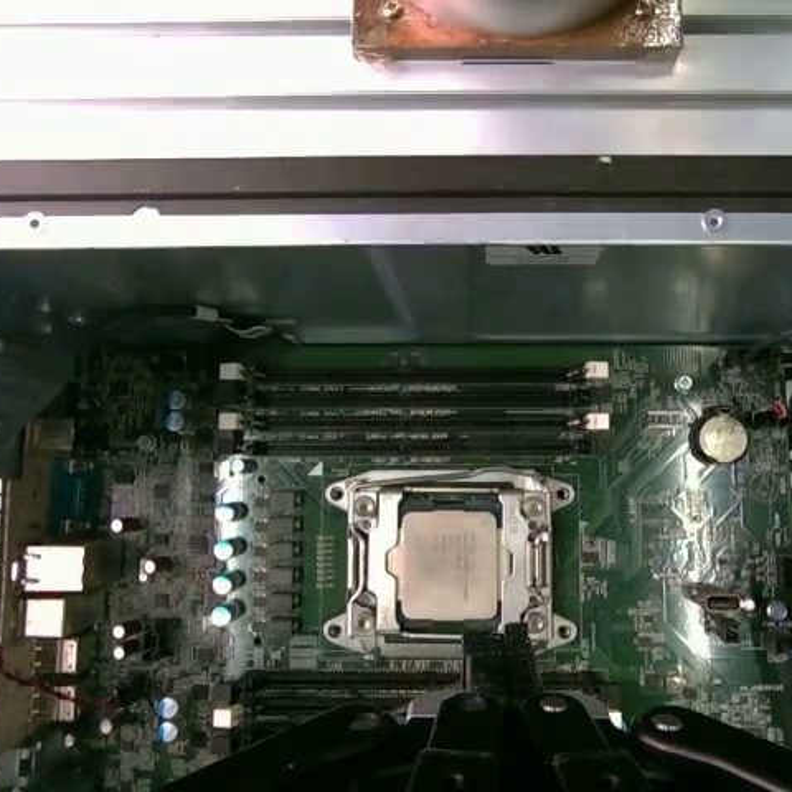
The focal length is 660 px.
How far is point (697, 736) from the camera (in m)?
0.104
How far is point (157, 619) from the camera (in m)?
0.267
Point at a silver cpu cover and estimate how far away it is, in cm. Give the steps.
Pixel: (363, 555)
Edges: (447, 470), (451, 640)
Size in pixels = sqrt((451 - 447)^2 + (640 - 470)^2) = 170 px
True size: about 6.8 cm
Depth = focal length * true size / size in pixels = 660 * 6.8 / 170 = 26.4 cm
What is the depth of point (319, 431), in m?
0.275
